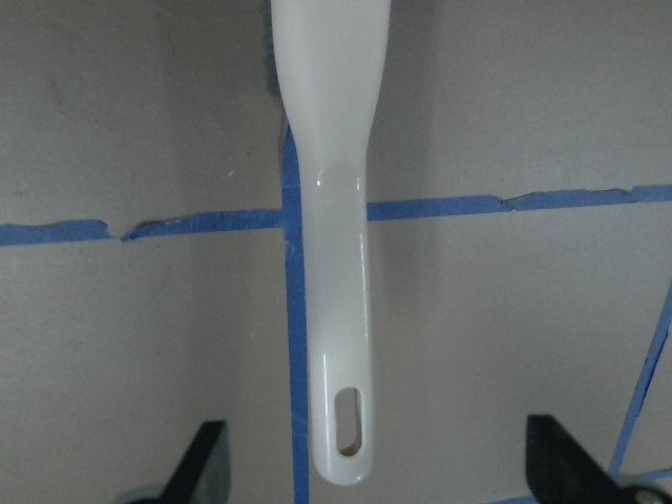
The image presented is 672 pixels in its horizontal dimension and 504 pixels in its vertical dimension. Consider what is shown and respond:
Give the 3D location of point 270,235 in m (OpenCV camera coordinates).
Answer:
(-0.033, -0.009, 0.237)

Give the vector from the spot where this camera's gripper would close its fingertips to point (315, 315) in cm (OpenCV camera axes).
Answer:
(-2.0, -3.5, 2.0)

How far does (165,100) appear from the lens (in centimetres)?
20.2

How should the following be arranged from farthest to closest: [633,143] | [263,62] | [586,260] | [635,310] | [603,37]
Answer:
[635,310] > [586,260] > [633,143] > [603,37] > [263,62]

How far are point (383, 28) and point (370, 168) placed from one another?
0.261ft

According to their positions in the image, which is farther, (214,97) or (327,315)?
(214,97)

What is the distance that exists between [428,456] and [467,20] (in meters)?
0.26

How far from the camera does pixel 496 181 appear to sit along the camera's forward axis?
0.811ft

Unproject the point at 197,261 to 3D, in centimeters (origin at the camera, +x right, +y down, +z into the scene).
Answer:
(-6.7, 0.4, 23.5)

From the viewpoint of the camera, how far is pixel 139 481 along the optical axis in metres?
0.28

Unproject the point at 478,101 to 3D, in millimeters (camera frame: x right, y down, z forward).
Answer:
(66, -71, 228)

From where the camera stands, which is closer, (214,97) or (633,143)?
(214,97)

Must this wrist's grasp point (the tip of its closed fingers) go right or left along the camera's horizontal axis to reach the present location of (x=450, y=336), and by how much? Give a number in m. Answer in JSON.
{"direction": "right", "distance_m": 0.054}

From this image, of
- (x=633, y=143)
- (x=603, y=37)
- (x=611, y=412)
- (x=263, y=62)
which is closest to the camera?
(x=263, y=62)

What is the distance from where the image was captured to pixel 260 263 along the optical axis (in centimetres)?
24.2

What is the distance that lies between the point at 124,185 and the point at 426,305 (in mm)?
165

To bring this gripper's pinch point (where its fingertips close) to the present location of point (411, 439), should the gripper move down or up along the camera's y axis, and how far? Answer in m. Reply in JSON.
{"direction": "down", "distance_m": 0.061}

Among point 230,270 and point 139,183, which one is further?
point 230,270

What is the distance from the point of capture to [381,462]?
316mm

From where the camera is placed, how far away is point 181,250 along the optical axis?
231 mm

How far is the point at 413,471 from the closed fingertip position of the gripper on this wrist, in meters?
0.19

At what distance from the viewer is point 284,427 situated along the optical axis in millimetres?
289

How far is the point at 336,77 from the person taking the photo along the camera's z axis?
0.530 feet

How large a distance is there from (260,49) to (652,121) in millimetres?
201

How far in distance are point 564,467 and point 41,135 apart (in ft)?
0.72

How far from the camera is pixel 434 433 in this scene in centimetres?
31.4

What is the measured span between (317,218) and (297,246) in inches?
2.74
